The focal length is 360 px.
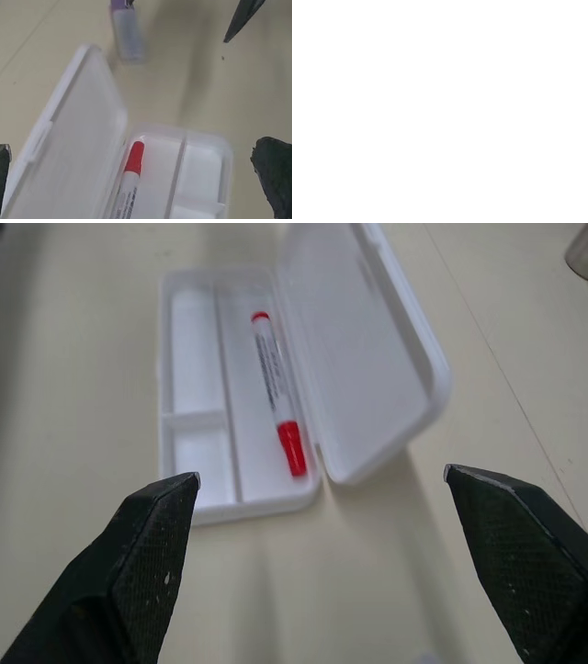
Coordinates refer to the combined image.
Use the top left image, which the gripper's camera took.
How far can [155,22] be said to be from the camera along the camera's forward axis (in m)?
0.418

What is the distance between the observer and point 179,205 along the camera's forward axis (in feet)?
0.886

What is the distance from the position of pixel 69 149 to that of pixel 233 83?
0.637ft

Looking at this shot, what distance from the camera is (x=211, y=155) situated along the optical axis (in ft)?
0.967

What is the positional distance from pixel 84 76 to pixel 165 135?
0.099m

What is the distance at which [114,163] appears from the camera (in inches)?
10.98

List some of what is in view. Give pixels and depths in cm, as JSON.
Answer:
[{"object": "purple marker", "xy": [128, 29], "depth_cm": 40.5}]

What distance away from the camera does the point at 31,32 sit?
16.04 inches

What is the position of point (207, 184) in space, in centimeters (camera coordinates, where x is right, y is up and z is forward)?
(4.6, -5.7, 27.9)

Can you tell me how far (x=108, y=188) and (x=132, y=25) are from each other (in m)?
0.210

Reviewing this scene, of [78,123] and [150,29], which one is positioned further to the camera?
[150,29]

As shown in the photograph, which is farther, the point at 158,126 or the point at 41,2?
the point at 41,2

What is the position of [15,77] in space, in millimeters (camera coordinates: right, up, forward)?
(-133, 33, 358)

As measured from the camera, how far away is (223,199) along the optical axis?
0.273 m

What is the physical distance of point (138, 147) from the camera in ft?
0.970

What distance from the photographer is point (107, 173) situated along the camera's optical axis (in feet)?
0.888

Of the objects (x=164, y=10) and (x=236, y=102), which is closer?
(x=236, y=102)

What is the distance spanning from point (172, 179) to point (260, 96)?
126 mm
